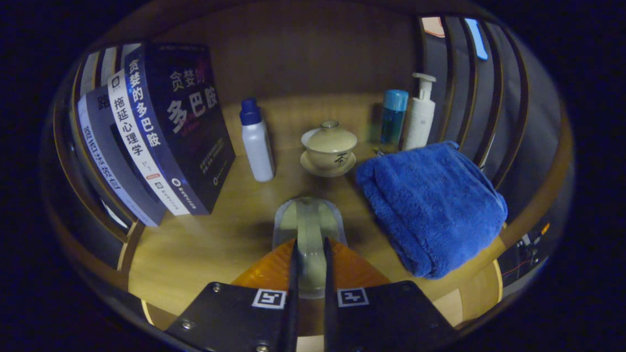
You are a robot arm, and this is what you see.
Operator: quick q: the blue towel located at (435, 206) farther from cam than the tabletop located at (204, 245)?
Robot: Nope
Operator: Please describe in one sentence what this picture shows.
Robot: The picture shows a wide-angle view of a wooden surface holding several upright books, a few bottles, a lidded cup on a saucer and a folded blue towel, with a gripper in the foreground.
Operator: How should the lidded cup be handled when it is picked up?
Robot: It should be gripped gently and kept upright so that the lid does not slide off.
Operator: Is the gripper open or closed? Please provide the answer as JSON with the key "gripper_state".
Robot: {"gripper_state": "closed"}
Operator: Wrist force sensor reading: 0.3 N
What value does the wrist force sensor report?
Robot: It reports 0.3 N.
